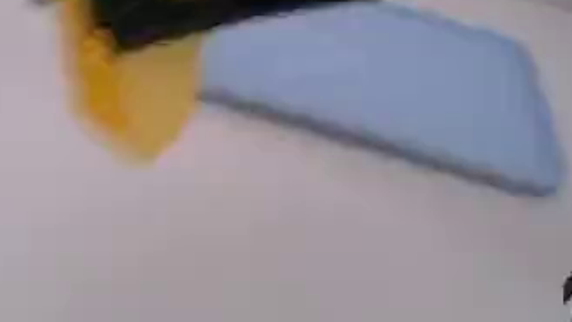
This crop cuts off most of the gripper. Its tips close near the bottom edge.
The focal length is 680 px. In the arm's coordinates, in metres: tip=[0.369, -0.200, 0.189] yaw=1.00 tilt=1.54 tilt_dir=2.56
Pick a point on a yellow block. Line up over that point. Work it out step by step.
Yellow block: at (139, 93)
Spot straight below the gripper: below the picture
Gap right in the picture ~ -0.023 m
Gap up in the picture ~ 0.075 m
Picture right, in the arm's axes = (cos(yaw), sin(yaw)) = (cos(1.00), sin(1.00)) = (0.540, 0.841)
Picture up, in the arm's axes = (-sin(yaw), cos(yaw)) = (-0.841, 0.540)
Move = gap right * picture right + gap up * picture up = -0.023 * (0.540, 0.841) + 0.075 * (-0.841, 0.540) = (-0.075, 0.021) m
Target = tip + move = (0.369, -0.200) + (-0.075, 0.021) = (0.294, -0.179) m
Distance to move = sqrt((-0.075)**2 + 0.021**2) = 0.078 m
Already lined up (within 0.02 m)? 0.078 >= 0.02, so no
